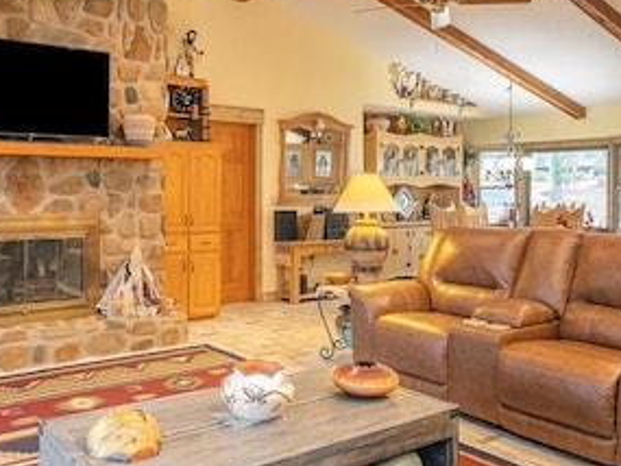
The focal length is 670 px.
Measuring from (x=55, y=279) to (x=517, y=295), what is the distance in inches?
131

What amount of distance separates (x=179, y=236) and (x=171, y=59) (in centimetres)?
179

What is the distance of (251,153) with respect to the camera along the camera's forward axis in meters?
7.34

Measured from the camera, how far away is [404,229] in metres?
8.55

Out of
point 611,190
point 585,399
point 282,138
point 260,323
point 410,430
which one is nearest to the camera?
point 410,430

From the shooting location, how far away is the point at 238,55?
23.2 feet

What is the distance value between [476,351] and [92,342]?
2765mm

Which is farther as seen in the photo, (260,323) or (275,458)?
(260,323)

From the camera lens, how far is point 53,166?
4966 mm

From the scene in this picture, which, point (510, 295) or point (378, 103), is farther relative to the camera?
point (378, 103)

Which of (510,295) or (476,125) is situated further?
(476,125)

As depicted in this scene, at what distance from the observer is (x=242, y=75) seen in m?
7.10

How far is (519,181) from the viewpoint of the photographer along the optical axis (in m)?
9.83

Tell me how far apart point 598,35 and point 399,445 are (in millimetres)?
5885

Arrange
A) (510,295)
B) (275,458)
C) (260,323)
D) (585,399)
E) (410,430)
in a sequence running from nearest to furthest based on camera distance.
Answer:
(275,458) → (410,430) → (585,399) → (510,295) → (260,323)

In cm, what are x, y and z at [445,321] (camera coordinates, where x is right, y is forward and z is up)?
(76, 402, -50)

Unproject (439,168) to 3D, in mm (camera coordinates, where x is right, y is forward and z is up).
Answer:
(1721, 9325, 907)

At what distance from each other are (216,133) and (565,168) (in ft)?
16.4

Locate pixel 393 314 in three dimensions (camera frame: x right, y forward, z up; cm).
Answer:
(48, 417, -48)

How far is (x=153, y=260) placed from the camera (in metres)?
5.55

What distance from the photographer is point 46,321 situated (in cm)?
487

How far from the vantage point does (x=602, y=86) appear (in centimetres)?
810

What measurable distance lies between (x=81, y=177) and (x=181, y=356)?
63.2 inches
